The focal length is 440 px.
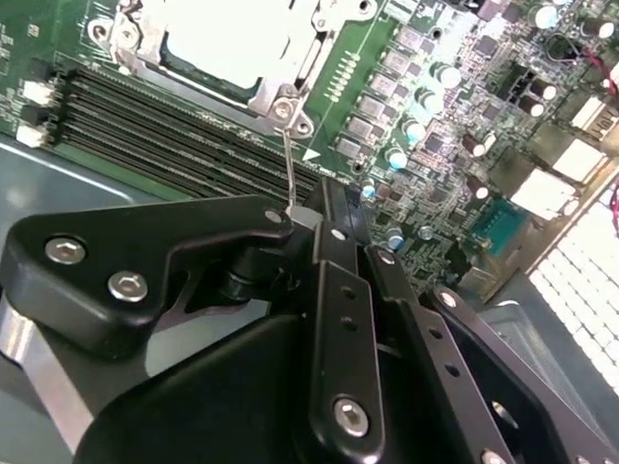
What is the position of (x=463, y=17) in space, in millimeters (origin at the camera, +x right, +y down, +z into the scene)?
(63, -88, 178)

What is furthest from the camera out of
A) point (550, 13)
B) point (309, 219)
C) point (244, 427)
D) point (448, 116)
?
point (448, 116)

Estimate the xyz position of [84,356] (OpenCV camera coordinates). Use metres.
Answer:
(-0.036, 0.020, 0.067)

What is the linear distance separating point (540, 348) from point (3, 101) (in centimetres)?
25.0

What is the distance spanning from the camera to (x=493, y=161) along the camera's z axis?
209 mm

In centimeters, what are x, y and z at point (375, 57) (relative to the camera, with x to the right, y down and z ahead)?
(2.8, -7.4, 18.5)

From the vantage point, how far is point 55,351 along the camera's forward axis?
0.217 ft

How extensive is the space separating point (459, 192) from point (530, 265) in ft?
0.155

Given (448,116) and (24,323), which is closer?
(24,323)

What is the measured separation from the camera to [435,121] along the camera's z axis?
19.9 centimetres

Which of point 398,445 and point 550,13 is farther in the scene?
point 550,13

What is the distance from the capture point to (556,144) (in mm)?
184

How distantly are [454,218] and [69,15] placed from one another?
0.196 metres

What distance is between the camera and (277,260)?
10.7 centimetres

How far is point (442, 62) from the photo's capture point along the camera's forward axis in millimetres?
186

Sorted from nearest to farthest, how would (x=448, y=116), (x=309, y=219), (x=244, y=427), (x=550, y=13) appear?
(x=244, y=427), (x=309, y=219), (x=550, y=13), (x=448, y=116)

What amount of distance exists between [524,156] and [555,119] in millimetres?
21

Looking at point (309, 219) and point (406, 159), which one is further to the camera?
point (406, 159)

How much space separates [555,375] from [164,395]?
0.488 ft

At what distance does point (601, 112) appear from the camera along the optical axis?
7.18 inches

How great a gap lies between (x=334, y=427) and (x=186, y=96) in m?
0.166

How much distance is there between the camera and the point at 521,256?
20.5cm

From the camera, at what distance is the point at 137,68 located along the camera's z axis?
18.2 centimetres
